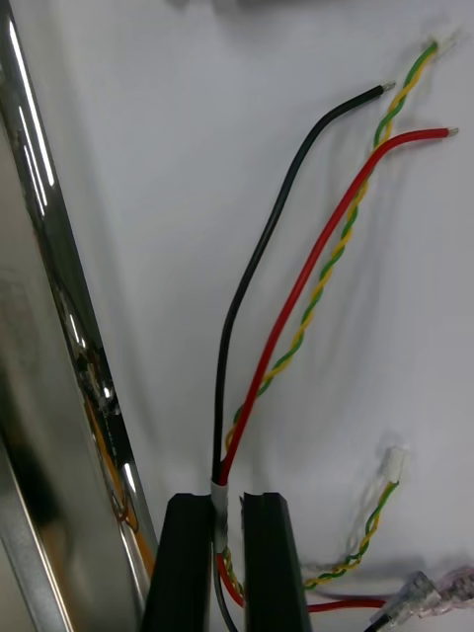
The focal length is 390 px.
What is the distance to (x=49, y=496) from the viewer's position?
99mm

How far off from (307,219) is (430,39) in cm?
4.4

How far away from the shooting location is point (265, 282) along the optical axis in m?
0.100

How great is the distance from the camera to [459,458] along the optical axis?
0.346 ft

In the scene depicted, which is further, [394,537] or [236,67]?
[394,537]

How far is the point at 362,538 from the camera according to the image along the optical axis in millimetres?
117

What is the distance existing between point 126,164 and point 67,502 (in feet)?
0.295

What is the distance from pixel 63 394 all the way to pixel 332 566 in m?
0.098

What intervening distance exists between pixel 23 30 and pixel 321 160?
0.078 metres

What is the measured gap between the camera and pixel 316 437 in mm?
110

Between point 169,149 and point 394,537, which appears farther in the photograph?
point 394,537

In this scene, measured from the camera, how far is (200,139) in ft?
0.305

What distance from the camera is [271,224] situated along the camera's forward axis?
0.095 m

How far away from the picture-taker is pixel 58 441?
102 millimetres

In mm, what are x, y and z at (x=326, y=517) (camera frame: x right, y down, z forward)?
(29, 61, 116)

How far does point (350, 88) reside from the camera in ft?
0.281

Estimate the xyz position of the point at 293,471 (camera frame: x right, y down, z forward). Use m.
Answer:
(0.019, 0.046, 0.114)

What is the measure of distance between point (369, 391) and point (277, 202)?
55mm

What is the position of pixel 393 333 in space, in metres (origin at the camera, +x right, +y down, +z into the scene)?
(0.042, 0.004, 0.099)

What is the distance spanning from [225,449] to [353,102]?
95 mm
